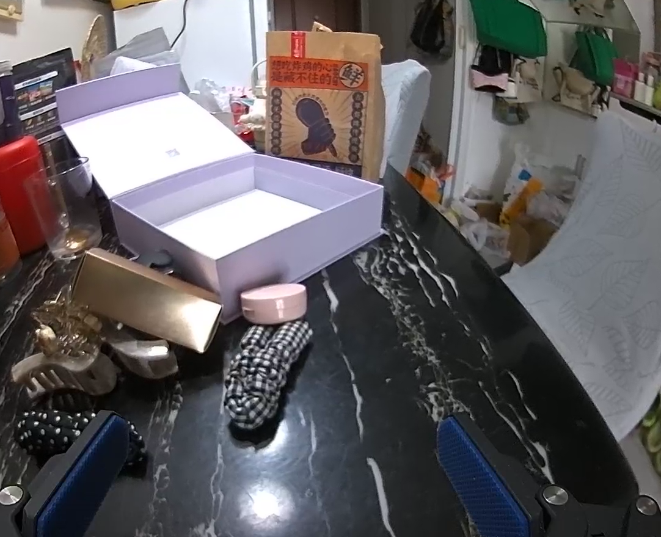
Of the spot at pixel [263, 176] and the spot at pixel [77, 306], which sits deeper in the scene?
the spot at pixel [263, 176]
Tell me how far it is between the spot at pixel [94, 47] and the spot at pixel [526, 197].
2.06 m
What's the distance to the spot at pixel [129, 267] from the camera position?
0.22 m
How far away does the spot at pixel [485, 475] sit from the point where this was shot?
0.08 m
At what distance from the camera does the spot at pixel [94, 47] appear?
0.65 m
Find the distance between the spot at pixel [526, 197] and the camera.
1.89 m
What is the depth value of the spot at pixel [303, 143]?
0.50 m
